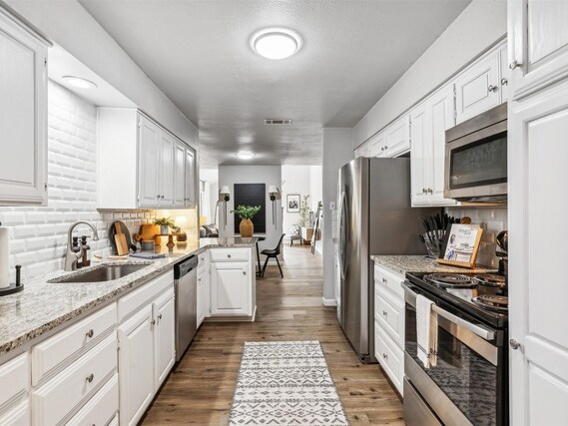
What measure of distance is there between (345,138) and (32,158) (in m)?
3.70

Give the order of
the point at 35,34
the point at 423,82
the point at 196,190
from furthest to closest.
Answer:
the point at 196,190 → the point at 423,82 → the point at 35,34

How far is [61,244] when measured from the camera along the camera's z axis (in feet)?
7.10

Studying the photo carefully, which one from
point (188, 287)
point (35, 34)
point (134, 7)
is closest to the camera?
point (35, 34)

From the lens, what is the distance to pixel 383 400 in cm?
223

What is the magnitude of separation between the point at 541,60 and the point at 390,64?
1713 mm

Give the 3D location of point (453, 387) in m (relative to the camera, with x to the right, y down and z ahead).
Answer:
(0.77, 0.79, 1.50)

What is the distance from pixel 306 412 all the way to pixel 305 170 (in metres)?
11.4

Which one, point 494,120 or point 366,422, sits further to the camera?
point 366,422

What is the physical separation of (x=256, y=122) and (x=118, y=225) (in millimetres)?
2098

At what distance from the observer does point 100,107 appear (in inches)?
103

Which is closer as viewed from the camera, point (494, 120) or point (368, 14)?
point (494, 120)

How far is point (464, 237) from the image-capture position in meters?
2.20

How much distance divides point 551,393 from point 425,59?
2.19m

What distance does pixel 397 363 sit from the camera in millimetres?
2228

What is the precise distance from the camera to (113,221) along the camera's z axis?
291 cm

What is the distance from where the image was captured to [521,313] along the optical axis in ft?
3.59

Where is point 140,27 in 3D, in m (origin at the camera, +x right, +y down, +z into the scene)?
(-0.88, -1.14, 2.04)

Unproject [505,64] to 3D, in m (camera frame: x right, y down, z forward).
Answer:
(1.11, -0.74, 1.64)

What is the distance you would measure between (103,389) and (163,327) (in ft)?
2.73

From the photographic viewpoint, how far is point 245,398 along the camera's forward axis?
2261 millimetres

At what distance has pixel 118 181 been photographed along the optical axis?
8.72 feet

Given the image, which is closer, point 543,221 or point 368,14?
point 543,221
